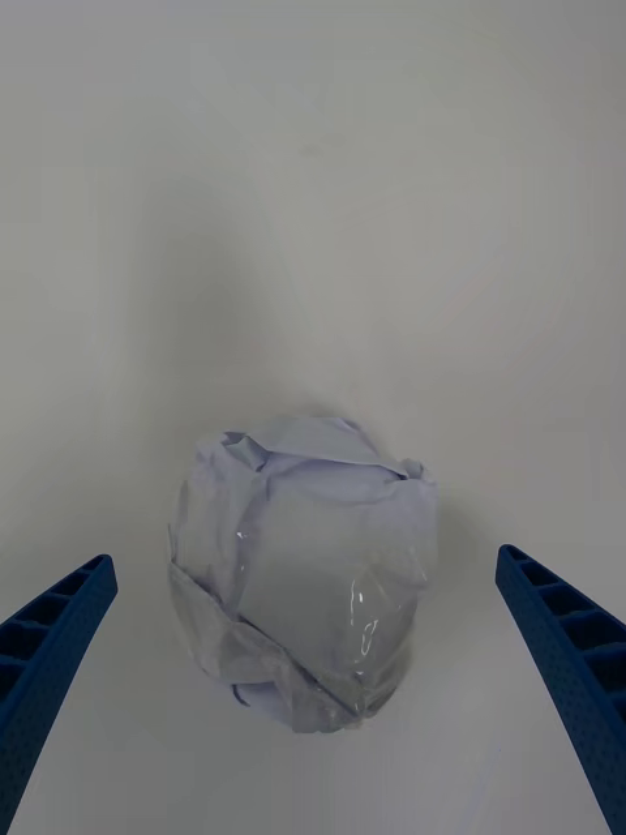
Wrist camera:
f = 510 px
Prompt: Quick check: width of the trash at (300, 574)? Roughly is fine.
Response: 63 mm.

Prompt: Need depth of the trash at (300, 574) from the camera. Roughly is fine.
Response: 114 mm.

